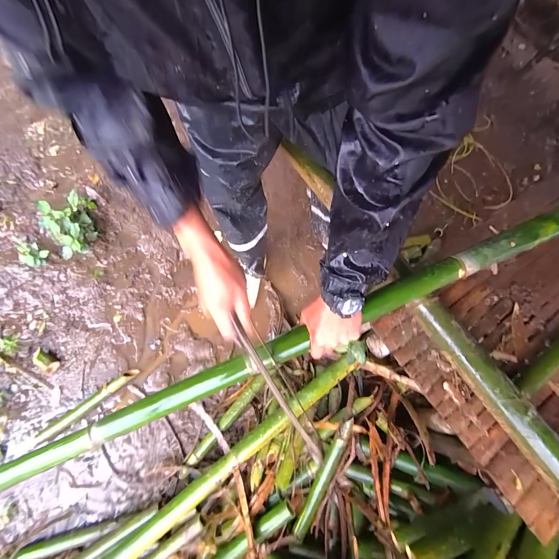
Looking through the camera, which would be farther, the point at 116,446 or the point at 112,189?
the point at 112,189

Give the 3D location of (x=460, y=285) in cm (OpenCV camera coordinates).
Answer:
(40.3, 1.2, 63.1)

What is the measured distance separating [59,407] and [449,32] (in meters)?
1.367

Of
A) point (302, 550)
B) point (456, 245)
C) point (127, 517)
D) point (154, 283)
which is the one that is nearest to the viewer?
point (302, 550)

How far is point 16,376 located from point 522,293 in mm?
1594

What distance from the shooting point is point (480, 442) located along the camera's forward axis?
1.704 feet

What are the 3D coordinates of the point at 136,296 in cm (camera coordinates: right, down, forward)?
(-58.3, 7.0, 115.5)

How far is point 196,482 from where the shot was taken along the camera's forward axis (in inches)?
33.41

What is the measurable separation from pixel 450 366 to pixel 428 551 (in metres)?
0.388

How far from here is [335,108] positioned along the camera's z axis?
53.6cm

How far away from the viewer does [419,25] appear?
0.610 ft

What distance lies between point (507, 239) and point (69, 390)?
4.475 ft

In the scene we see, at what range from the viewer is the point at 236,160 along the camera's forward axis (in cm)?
62.1

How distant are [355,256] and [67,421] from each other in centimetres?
115.3

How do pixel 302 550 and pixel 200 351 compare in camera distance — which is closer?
pixel 302 550

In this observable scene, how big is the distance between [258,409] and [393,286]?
0.679 meters

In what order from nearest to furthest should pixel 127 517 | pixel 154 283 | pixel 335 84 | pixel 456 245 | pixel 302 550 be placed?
pixel 335 84 < pixel 302 550 < pixel 127 517 < pixel 154 283 < pixel 456 245

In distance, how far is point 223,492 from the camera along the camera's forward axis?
0.887 m

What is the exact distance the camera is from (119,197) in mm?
1250

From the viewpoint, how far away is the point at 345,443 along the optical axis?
0.840 metres

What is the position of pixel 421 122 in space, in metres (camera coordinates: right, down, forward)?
(0.119, -0.132, 0.238)

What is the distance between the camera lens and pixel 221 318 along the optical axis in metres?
0.396

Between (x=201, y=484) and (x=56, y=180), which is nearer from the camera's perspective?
(x=201, y=484)
